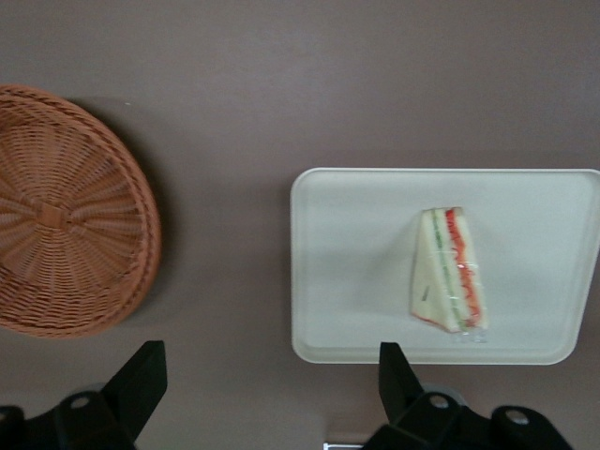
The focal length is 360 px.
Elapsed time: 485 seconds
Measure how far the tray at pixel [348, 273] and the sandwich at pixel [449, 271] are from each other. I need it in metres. The segment joining the tray at pixel [348, 273] and the sandwich at pixel [449, 271] has a length of 0.126 metres.
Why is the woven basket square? The woven basket is actually round, not square.
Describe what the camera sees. A plain grey-brown surface is seen from above, with a round woven basket at the left and a pale rectangular tray at the right. A wedge-shaped sandwich in clear wrapping lies on the tray. Two black gripper parts reach in from the bottom edge.
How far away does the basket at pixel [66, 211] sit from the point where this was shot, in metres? Along the camera's viewing axis, the basket at pixel [66, 211] is 0.443 metres out.
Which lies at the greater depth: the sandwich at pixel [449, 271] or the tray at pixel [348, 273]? For the sandwich at pixel [449, 271] versus the tray at pixel [348, 273], the deeper object is the tray.
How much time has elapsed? 485 seconds
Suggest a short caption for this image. Wrapped sandwich on a tray beside a basket
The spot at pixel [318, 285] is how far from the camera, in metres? The estimated depth of the spot at pixel [318, 285] from the camera is 0.474 metres.
